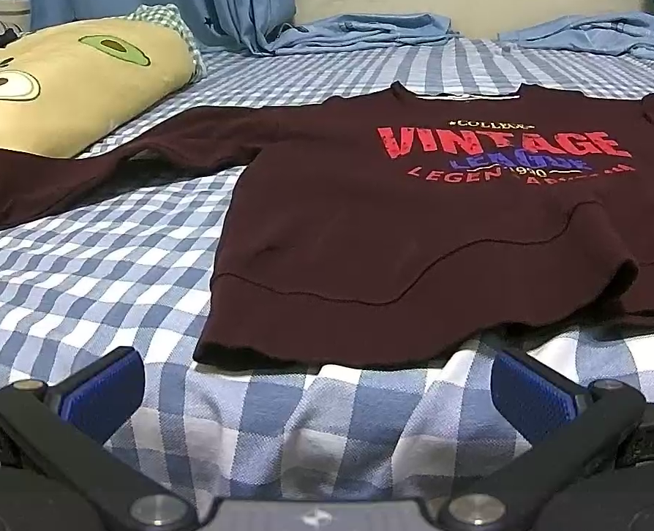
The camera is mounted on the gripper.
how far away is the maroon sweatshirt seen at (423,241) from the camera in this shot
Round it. I'd say 36 cm.
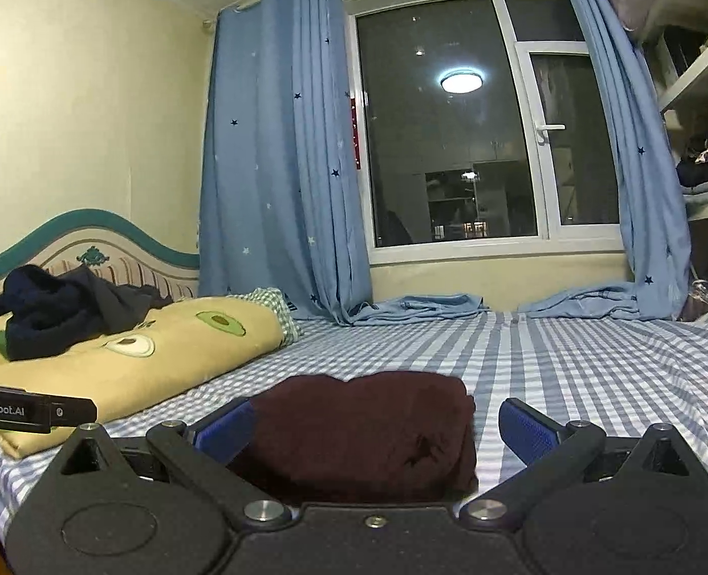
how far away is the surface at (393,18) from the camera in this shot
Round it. I'd say 174 cm.
